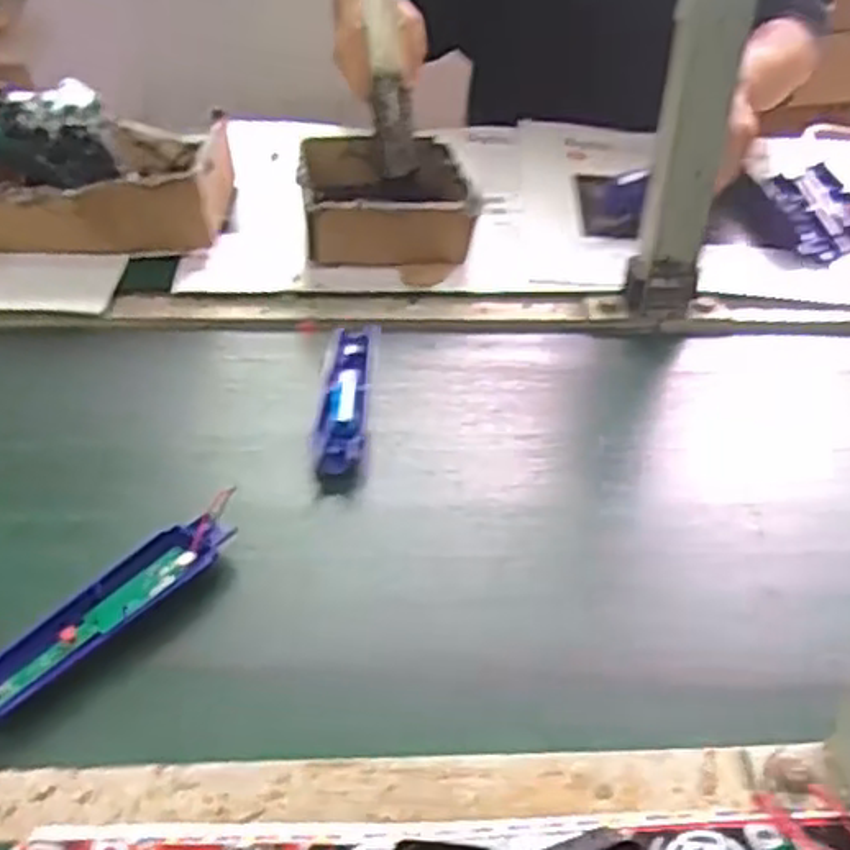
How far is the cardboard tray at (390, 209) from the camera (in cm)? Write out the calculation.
Edges: (303, 201), (480, 201)
Actual size ≈ 16.6 cm
Size in the image = 480 - 303 = 177 px
Focal length ≈ 990 px
Depth = focal length * actual size / size in the image = 990 * 16.6 / 177 = 92.8 cm
